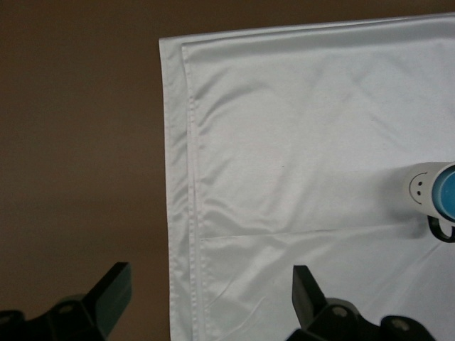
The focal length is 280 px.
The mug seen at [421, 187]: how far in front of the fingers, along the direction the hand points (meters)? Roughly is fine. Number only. 0.25
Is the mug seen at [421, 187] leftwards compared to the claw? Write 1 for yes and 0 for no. 0
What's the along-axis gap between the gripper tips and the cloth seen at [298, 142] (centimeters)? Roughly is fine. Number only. 33
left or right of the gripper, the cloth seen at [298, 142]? right
